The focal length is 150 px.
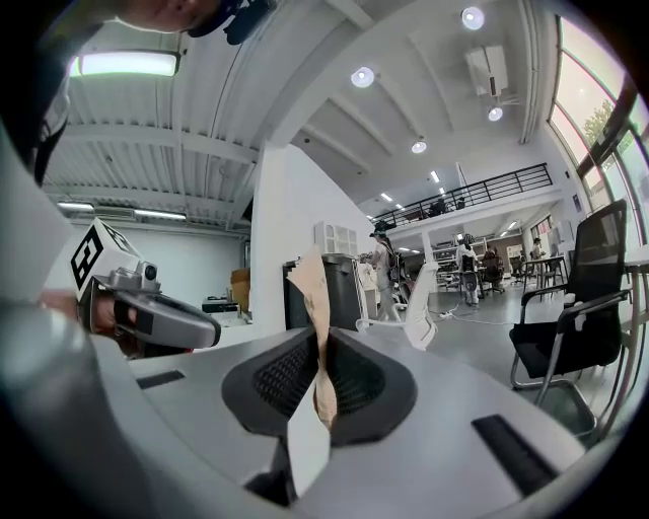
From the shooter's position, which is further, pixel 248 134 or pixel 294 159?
pixel 294 159

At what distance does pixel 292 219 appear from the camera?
2451 mm

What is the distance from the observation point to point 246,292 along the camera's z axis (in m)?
2.00

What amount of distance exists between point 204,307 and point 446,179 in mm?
8340

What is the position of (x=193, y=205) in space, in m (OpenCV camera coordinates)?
(-2.744, -1.059, 2.512)

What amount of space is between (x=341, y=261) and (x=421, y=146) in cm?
520.8

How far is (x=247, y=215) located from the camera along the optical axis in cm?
310.2

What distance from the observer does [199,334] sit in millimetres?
99

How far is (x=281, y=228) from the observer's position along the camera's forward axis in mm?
1377

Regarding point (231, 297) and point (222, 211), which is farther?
point (222, 211)

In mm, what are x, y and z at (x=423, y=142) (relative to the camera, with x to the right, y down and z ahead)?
(2990, -3496, 3592)

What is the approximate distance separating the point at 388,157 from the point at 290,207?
17.928 feet

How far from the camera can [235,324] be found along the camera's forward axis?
1171 millimetres

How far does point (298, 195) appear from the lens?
2.62m

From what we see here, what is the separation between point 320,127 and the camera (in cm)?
420.7

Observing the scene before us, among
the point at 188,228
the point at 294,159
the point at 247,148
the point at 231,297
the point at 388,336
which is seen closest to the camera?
the point at 388,336

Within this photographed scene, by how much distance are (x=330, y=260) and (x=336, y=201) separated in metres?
2.47
